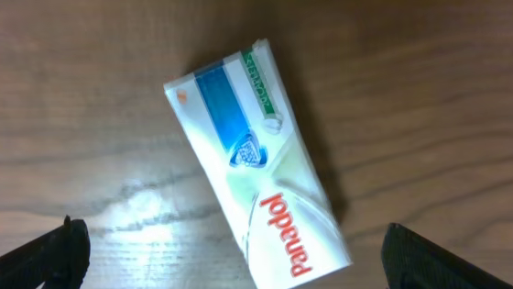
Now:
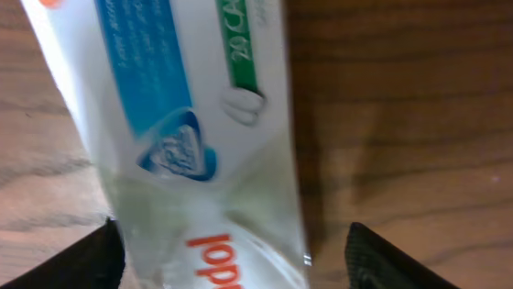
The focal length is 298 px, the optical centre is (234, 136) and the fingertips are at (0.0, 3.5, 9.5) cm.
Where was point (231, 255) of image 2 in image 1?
[284, 206]
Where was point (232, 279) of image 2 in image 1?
[288, 222]
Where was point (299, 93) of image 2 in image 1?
[306, 120]
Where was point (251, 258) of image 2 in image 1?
[295, 206]
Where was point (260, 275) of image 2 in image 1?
[303, 217]
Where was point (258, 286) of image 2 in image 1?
[304, 225]
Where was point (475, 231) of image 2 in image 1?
[429, 194]
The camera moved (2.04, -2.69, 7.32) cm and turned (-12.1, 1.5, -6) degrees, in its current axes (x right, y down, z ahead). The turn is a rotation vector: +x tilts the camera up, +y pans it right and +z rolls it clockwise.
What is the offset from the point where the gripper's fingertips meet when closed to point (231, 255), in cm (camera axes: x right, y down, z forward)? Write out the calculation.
Match in image 1: (284, 206)
Lens distortion: small
With the camera's turn undone = (284, 206) rotated by (12.1, -1.5, 6) degrees = (271, 146)
Parallax in y = 146 − 255 = -109 px
Pixels from centre = 146 − 136 = 10 px
Depth = (focal length × move down − pixels from centre × move ahead) ÷ parallax = (298 × (-2.69) − 10 × 7.32) ÷ (-109) = (-801.62 − 73.2) ÷ (-109) = -874.82 ÷ (-109) = 8.0 cm
Right of the camera = (x − centre x) × depth ÷ focal length = (231 − 234) × 8.0 ÷ 298 = -0.1 cm
Down from the camera = (y − centre y) × depth ÷ focal length = (255 − 136) × 8.0 ÷ 298 = 3.2 cm
From the fingertips = (right, down, depth) − fingertips = (-0.1, 3.2, 8.0) − (0.0, 3.5, 9.5) = (-0.1, -0.3, -1.5) cm
Between the fingers? yes
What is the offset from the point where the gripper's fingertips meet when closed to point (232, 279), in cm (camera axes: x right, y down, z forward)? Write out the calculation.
Match in image 1: (288, 222)
Lens distortion: small
With the camera's turn undone = (288, 222) rotated by (12.1, -1.5, 6) degrees = (272, 161)
Parallax in y = 161 − 279 = -118 px
Pixels from centre = 161 − 136 = 25 px
Depth = (focal length × move down − pixels from centre × move ahead) ÷ parallax = (298 × (-2.69) − 25 × 7.32) ÷ (-118) = (-801.62 − 183) ÷ (-118) = -984.62 ÷ (-118) = 8.3 cm
Right of the camera = (x − centre x) × depth ÷ focal length = (232 − 234) × 8.3 ÷ 298 = -0.1 cm
Down from the camera = (y − centre y) × depth ÷ focal length = (279 − 136) × 8.3 ÷ 298 = 4.0 cm
From the fingertips = (right, down, depth) − fingertips = (-0.1, 4.0, 8.3) − (0.0, 3.5, 9.5) = (-0.1, 0.5, -1.2) cm
Between the fingers? yes
